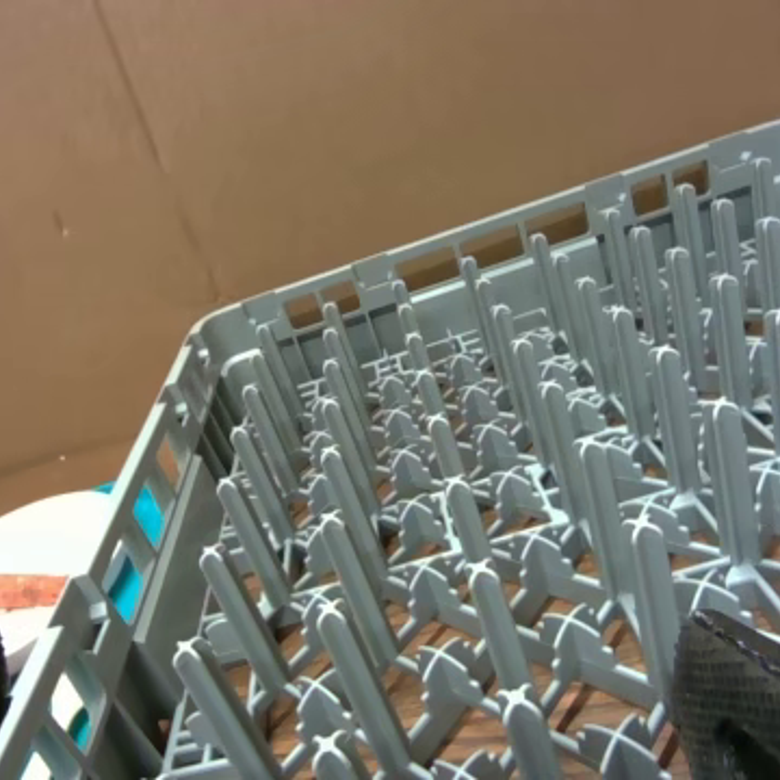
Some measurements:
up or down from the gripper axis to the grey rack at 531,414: down
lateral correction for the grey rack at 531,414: right
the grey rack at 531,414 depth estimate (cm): 41.4
